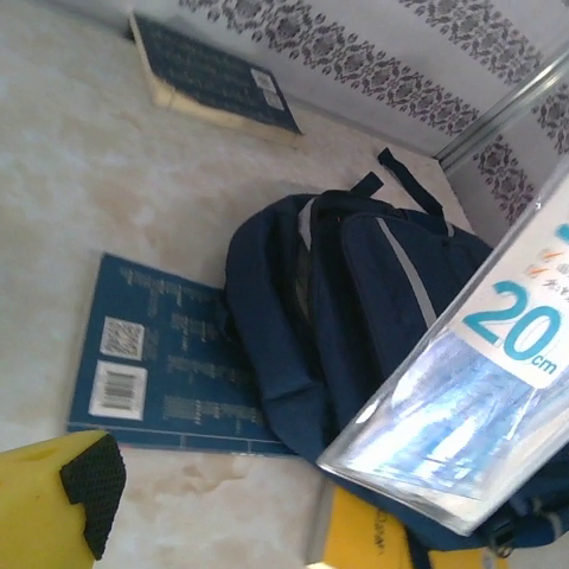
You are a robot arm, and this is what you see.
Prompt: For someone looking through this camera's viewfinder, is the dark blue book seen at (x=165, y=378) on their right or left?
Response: left

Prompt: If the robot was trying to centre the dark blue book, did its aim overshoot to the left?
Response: no

